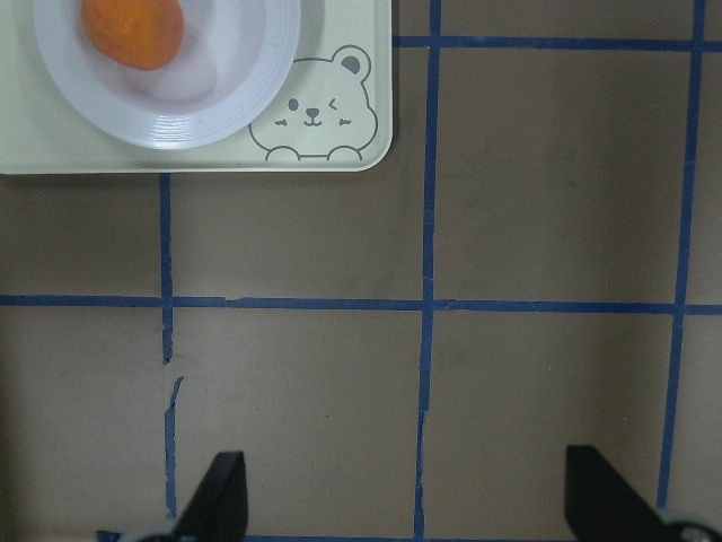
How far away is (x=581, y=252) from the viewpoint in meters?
0.489

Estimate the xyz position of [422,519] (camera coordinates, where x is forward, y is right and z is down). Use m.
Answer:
(0.520, 0.058, 0.246)

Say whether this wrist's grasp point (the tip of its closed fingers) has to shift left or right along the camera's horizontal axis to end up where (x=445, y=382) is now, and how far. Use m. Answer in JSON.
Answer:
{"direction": "right", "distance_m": 0.067}

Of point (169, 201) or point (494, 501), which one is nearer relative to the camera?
point (169, 201)

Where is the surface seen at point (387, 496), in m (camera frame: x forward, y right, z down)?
(0.516, 0.024, 0.221)

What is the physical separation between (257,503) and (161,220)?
28.7cm

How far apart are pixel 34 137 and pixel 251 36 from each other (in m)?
0.218

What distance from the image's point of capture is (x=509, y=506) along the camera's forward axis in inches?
20.38

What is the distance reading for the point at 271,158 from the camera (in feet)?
1.569

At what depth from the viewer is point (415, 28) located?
467mm

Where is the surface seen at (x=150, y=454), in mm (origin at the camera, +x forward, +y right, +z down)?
(504, -205, 176)

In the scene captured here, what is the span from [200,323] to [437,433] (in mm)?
249

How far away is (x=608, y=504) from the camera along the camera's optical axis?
120 mm

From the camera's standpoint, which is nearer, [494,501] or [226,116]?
[226,116]

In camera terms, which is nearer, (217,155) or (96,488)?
(217,155)

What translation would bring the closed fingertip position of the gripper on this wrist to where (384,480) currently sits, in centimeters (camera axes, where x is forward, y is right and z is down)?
(35.4, 0.9, 14.7)

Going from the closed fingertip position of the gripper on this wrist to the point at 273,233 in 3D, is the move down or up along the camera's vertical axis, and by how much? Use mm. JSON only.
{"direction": "up", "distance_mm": 93}

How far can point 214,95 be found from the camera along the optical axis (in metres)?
0.473

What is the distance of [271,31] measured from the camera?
0.466 metres

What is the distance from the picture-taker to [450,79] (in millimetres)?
471

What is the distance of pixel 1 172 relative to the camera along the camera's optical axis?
1.551 feet

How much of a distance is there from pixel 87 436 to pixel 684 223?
599 mm

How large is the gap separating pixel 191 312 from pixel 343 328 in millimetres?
143

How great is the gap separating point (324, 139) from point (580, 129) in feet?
0.763

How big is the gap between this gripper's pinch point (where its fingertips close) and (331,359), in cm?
34.3
